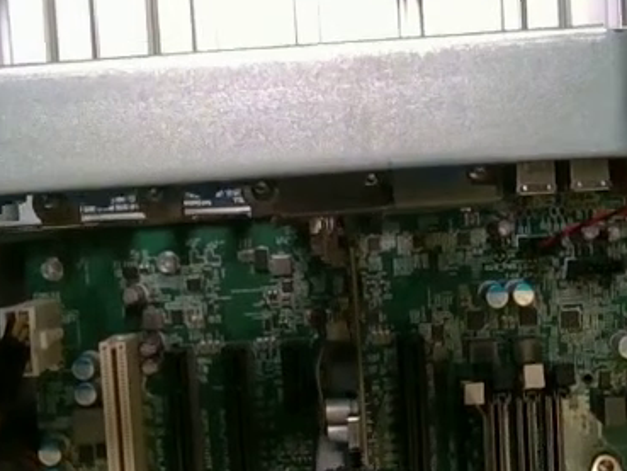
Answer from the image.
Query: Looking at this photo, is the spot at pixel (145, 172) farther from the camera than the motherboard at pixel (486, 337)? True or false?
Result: False
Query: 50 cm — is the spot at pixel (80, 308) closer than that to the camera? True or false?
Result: True
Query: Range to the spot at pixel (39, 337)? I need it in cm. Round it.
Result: Around 22 cm
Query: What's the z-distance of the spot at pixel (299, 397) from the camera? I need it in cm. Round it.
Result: Around 24 cm
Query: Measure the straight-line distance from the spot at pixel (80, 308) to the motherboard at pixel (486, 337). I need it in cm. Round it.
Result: Around 15 cm
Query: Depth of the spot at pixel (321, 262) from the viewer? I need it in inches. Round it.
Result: Around 9 in
